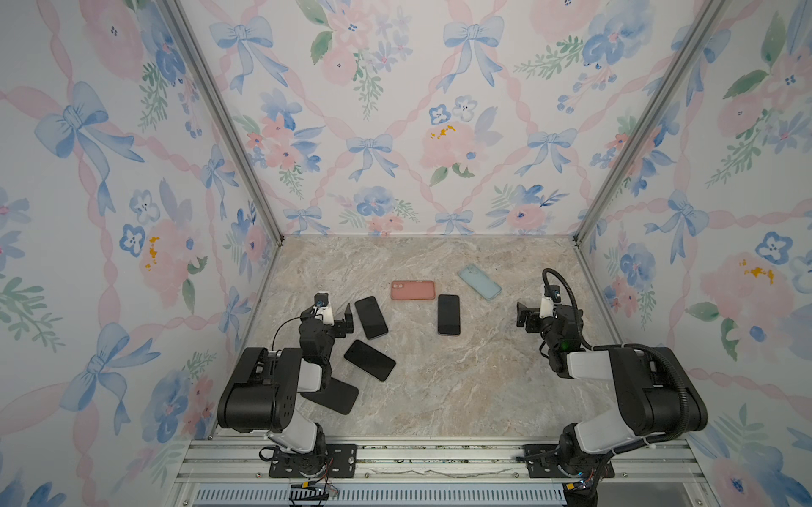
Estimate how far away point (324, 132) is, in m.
0.948
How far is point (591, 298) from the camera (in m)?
1.067
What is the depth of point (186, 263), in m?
0.758
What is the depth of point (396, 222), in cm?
122.1
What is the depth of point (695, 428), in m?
0.457
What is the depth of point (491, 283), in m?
1.095
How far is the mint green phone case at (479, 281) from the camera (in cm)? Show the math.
Endpoints: (461, 267), (497, 295)
Physical size ≈ 15.9 cm
Size in the image = √((497 − 461)² + (295 − 267)²) = 46 px
Focal length ≈ 320 px
Depth = focal length × physical size / size in the image = 320 × 15.9 / 46 = 110.6 cm
